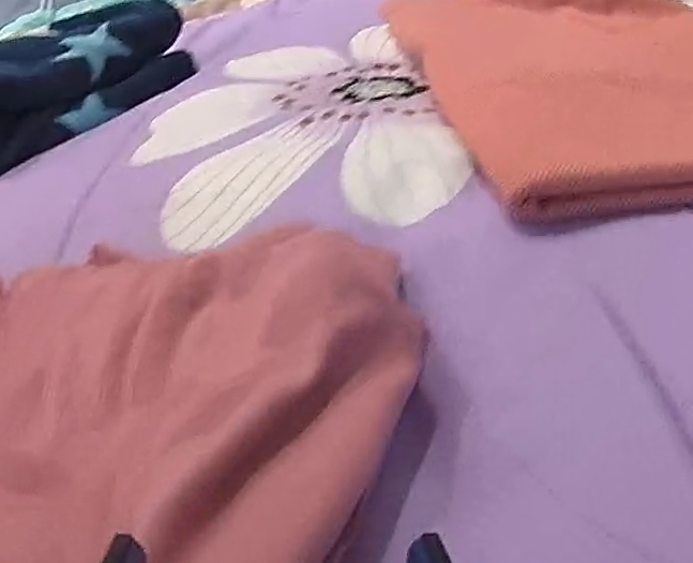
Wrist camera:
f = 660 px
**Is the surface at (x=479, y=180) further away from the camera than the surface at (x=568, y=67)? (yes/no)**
no

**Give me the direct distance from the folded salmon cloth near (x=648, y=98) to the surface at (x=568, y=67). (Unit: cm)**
4.5 cm

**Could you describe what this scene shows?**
Several pieces of cloth rest on a purple sheet printed with a large white flower. A wrinkled dusty pink cloth is in the foreground, a folded orange one is at the upper right, and dark fabric is at the upper left. The dark tips of a gripper show at the bottom edge.

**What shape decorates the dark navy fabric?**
It has light blue stars on it.

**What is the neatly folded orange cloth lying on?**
The purple sheet

